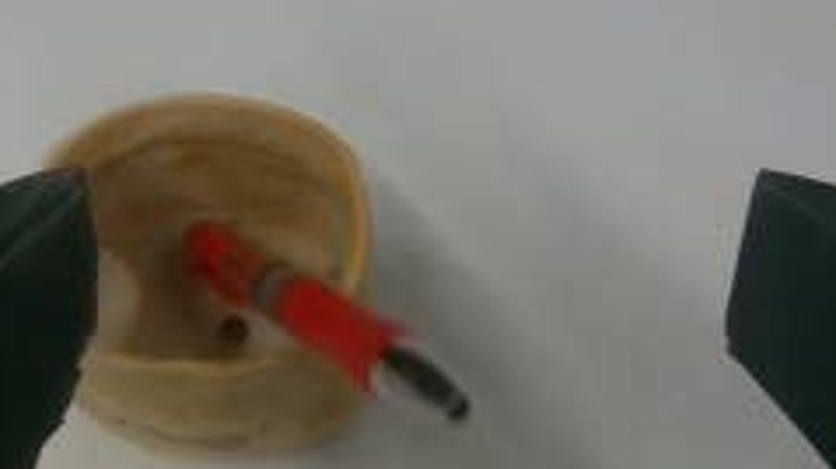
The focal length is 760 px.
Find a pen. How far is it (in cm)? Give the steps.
Position in the image: (344, 334)
Opposite edges: (309, 349), (343, 296)
Span in the image = sqrt((343 - 309)^2 + (349 - 296)^2) = 63 px
Physical span: about 1.2 cm
Distance from the camera = focal length * physical span / span in the image = 760 * 1.2 / 63 = 14.5 cm
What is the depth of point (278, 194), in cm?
20.8
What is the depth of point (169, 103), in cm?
17.8
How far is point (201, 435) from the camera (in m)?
0.175
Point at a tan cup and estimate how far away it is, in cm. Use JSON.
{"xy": [204, 386], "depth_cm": 14.9}
